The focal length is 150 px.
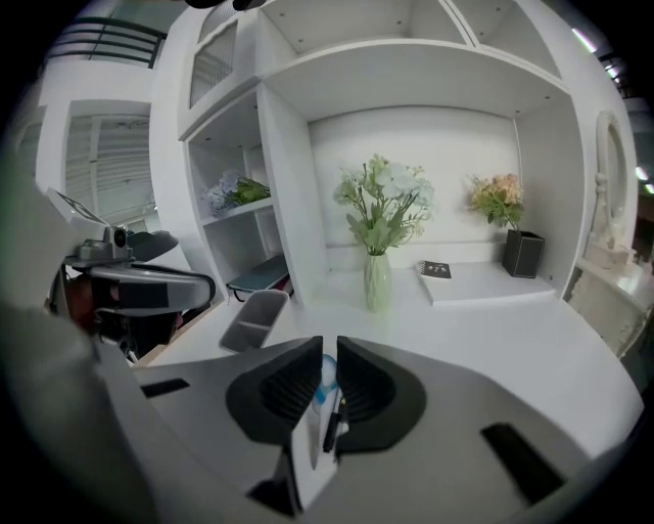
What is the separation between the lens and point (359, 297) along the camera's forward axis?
381 millimetres

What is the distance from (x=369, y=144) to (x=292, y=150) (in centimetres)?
23.5

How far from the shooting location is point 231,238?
453 mm

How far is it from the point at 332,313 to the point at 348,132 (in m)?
0.51

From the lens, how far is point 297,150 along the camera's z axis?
33.6 centimetres

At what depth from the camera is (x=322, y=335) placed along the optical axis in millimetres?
282

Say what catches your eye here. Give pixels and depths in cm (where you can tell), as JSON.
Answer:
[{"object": "scissors", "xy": [325, 376]}, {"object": "small book", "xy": [433, 269], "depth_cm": 39.7}]

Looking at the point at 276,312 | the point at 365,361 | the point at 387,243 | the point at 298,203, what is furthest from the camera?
the point at 298,203

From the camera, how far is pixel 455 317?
25.2 cm

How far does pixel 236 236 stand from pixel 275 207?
0.953 feet

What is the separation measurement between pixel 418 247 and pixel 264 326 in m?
0.47

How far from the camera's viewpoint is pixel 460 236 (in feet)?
1.34

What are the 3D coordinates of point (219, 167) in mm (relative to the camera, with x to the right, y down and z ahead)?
(-349, -295, 383)

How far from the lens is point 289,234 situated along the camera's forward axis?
0.30 meters

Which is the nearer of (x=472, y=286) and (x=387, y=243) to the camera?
(x=387, y=243)

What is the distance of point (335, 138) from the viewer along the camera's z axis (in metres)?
0.40

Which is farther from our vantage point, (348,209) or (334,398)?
(348,209)

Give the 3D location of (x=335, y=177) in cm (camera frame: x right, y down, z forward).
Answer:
(1.9, -26.2, 45.1)
